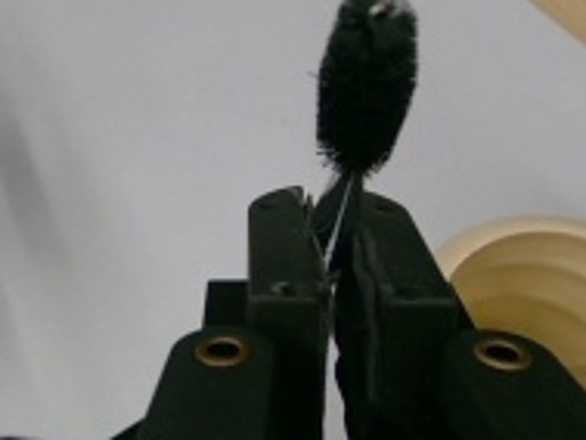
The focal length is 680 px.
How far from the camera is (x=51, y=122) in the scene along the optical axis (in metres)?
0.421

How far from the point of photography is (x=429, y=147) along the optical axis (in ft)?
1.244

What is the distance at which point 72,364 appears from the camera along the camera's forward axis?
1.110 ft

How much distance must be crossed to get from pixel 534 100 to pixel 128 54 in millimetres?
257

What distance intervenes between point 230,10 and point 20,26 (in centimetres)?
15.5

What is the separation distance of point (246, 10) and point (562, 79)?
204 millimetres

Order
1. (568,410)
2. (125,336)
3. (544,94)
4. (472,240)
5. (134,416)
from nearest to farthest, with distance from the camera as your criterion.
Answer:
1. (568,410)
2. (472,240)
3. (134,416)
4. (125,336)
5. (544,94)

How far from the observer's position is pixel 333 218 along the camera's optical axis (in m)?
0.095

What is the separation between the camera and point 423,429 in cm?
7.9

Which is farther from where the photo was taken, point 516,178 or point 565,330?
point 516,178

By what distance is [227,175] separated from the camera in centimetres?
38.6

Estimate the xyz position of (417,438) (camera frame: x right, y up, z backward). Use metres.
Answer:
(0.014, -0.025, -0.079)

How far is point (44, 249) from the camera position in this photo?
374 millimetres

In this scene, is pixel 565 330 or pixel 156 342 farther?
pixel 156 342

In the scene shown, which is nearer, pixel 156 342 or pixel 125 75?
pixel 156 342

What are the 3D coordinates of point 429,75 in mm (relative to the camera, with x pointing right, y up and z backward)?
(81, 87, -405)

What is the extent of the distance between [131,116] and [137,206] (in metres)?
0.068

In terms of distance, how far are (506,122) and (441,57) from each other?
6.1cm

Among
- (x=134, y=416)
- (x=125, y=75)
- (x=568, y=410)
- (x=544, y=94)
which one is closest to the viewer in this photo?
(x=568, y=410)

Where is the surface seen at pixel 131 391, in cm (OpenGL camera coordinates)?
(-7.9, -8.4, -32.8)

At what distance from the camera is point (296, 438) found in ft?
0.261

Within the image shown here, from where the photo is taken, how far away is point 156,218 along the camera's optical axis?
376mm
